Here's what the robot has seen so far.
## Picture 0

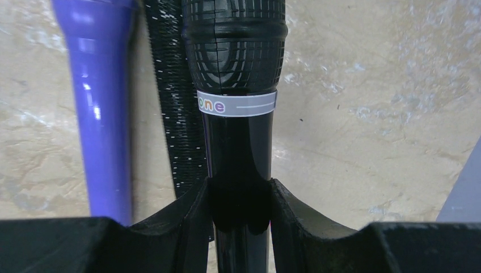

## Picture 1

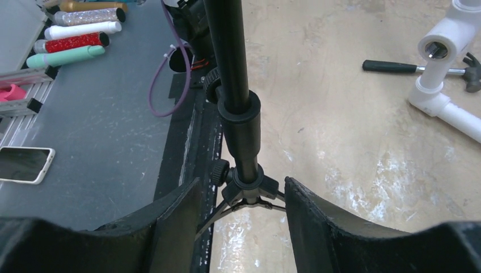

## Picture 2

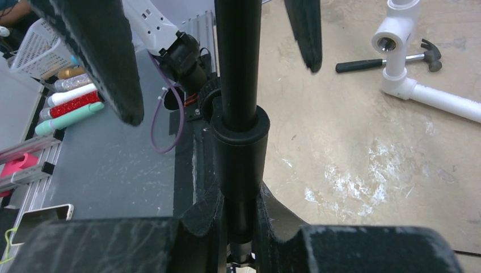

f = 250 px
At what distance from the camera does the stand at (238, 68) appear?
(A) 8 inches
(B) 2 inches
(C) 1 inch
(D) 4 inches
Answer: (B) 2 inches
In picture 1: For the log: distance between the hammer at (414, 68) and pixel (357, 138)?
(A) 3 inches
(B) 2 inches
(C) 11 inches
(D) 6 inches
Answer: (D) 6 inches
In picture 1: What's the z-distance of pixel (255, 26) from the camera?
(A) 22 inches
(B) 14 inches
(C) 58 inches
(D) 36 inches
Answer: (A) 22 inches
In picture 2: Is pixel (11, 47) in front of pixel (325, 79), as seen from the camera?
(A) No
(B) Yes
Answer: (A) No
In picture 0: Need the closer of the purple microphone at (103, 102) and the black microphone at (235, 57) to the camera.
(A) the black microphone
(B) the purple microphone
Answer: (A) the black microphone
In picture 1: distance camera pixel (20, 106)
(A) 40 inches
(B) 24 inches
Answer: (B) 24 inches
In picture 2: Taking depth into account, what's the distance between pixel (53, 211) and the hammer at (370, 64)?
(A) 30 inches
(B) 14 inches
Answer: (A) 30 inches
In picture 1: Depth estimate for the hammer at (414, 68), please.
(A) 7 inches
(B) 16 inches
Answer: (B) 16 inches
